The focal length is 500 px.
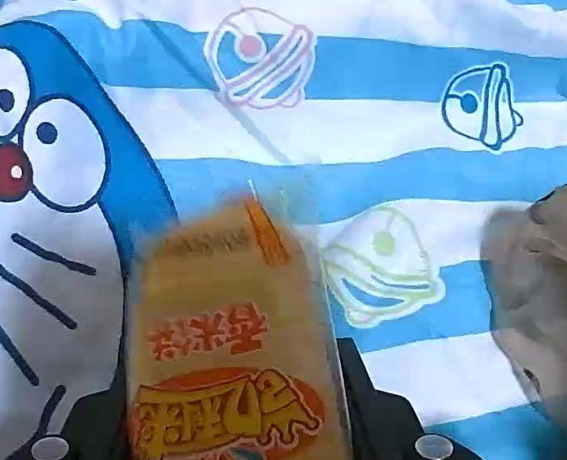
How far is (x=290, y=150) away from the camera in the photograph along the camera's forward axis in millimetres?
164

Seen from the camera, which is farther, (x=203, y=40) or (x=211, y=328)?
(x=203, y=40)

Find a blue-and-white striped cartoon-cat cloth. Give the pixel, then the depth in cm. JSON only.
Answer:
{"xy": [375, 90], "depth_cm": 16.7}

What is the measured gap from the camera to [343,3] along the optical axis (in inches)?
6.11

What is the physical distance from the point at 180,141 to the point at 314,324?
89 mm

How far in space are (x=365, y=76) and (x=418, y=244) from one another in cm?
6.0

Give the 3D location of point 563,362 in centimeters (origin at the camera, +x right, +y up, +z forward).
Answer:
(7.8, -3.7, 12.1)

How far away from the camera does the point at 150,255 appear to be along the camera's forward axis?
3.87 inches

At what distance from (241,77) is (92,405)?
0.11 meters

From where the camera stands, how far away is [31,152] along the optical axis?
137 millimetres

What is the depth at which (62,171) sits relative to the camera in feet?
0.47

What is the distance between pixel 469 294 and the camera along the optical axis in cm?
14.1

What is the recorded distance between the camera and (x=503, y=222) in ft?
0.51

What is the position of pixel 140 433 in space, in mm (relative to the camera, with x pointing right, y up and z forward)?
(-24, -36, 80)

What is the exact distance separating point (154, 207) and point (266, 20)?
70 millimetres

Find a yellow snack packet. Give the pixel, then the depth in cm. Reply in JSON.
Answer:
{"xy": [241, 399], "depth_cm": 8.2}

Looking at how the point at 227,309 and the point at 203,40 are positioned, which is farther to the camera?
the point at 203,40

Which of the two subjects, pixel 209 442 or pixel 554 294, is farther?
pixel 554 294

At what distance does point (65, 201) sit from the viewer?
5.67 inches
